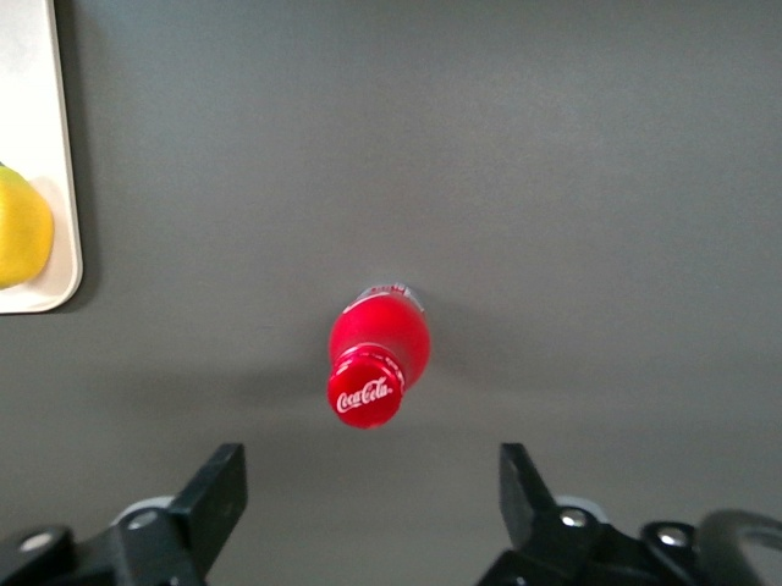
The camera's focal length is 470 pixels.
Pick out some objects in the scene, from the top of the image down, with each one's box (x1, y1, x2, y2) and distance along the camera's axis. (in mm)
white tray: [0, 0, 82, 314], 334 mm
yellow lemon: [0, 164, 54, 289], 316 mm
red coca-cola bottle: [327, 283, 430, 429], 188 mm

